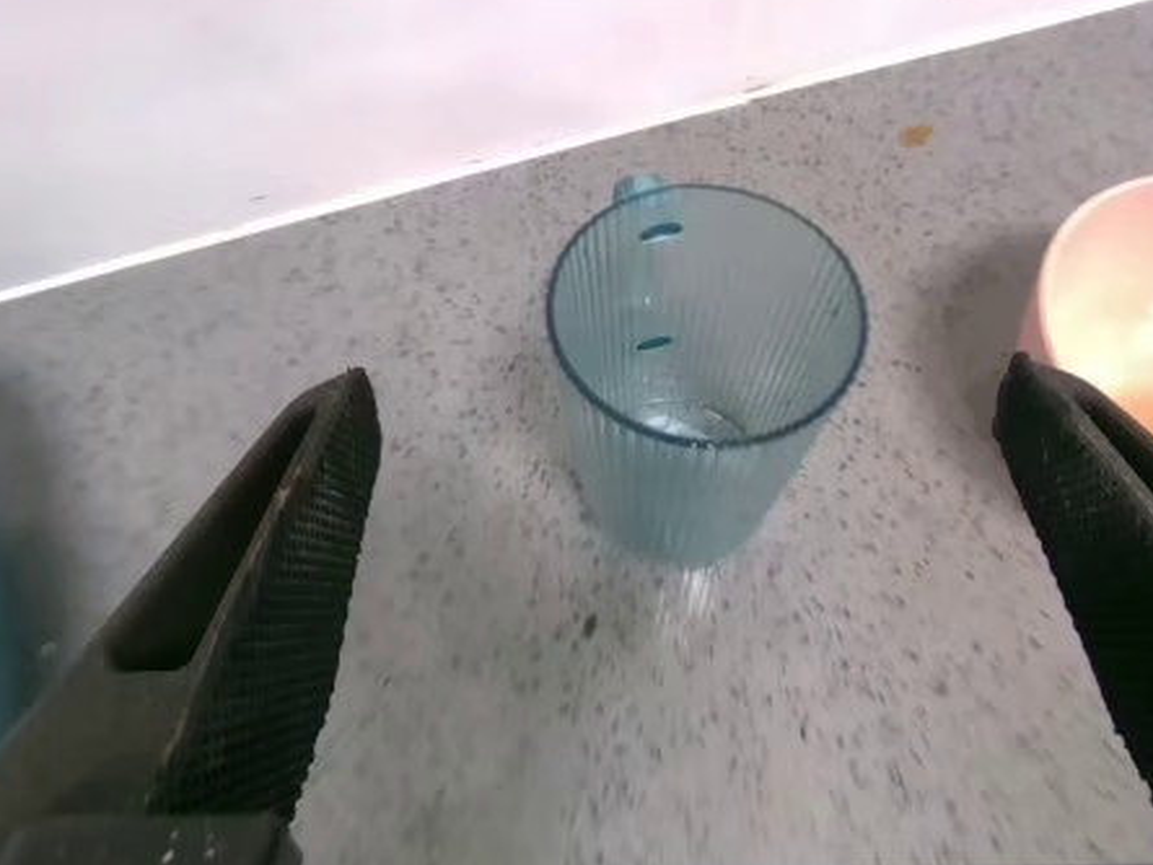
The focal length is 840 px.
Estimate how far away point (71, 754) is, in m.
0.066
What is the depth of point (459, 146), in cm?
36.9
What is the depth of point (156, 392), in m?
0.325
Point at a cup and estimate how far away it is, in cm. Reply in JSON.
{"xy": [703, 306], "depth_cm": 27.0}
